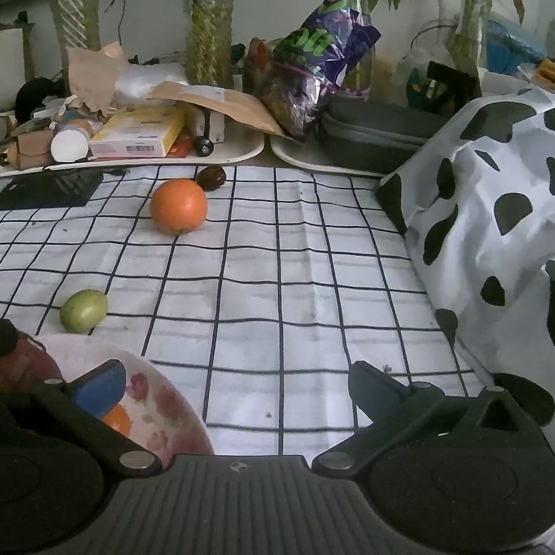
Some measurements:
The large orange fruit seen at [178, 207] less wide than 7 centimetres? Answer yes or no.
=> Yes
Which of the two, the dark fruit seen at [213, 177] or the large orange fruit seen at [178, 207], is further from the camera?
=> The dark fruit
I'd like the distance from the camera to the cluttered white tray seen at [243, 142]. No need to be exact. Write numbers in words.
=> Forty-four centimetres
